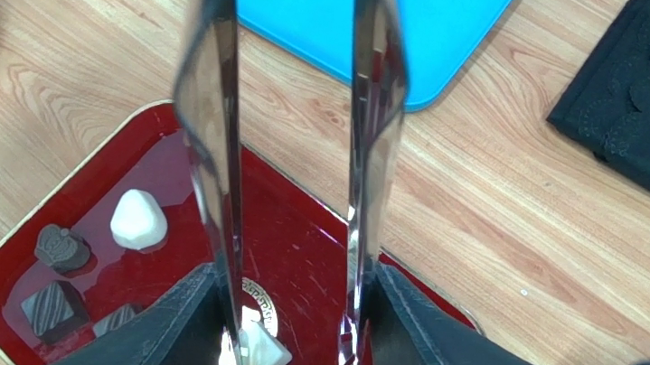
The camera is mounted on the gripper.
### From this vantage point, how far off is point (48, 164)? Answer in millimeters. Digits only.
344

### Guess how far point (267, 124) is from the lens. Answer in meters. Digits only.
0.352

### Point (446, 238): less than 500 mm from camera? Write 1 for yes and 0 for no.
1

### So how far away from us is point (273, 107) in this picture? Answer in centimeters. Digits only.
35.7

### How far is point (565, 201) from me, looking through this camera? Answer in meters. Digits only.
0.329

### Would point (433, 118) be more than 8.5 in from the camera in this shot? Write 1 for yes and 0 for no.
1

